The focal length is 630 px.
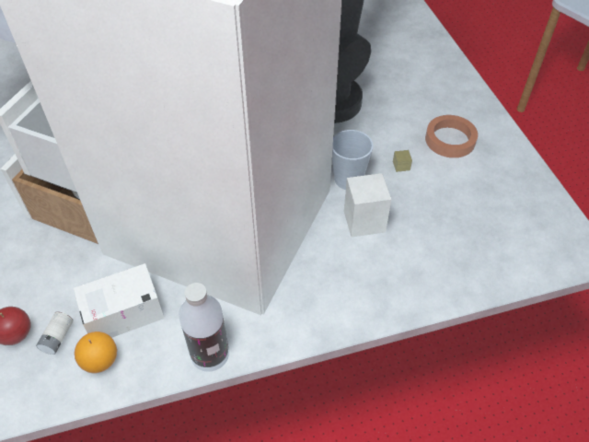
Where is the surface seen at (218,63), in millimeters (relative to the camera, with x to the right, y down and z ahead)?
(-80, -167, 667)

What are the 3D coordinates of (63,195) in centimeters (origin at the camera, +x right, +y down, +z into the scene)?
(-39.4, -4.3, 107.3)

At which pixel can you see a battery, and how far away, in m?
[54,332], 1.005 m

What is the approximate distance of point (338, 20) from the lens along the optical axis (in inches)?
36.44

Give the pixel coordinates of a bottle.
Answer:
(203, 329)

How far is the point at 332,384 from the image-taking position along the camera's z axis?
1.684 meters

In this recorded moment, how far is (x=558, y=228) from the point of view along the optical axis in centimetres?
117.2

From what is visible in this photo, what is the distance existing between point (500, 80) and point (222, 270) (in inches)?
72.72

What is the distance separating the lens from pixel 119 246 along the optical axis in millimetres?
1087

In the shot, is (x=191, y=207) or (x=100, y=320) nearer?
(x=191, y=207)

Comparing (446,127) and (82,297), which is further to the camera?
(446,127)

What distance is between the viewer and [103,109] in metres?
0.812

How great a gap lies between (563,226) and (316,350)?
531 mm

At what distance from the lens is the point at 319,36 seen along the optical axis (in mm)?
868

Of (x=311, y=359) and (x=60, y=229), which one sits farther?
(x=60, y=229)

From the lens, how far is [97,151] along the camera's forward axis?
893mm

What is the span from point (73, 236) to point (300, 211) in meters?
0.432

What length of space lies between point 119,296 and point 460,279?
579mm

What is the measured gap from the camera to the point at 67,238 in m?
1.161

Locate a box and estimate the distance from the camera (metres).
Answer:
(366, 204), 1.094 metres

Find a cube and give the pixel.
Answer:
(402,160)
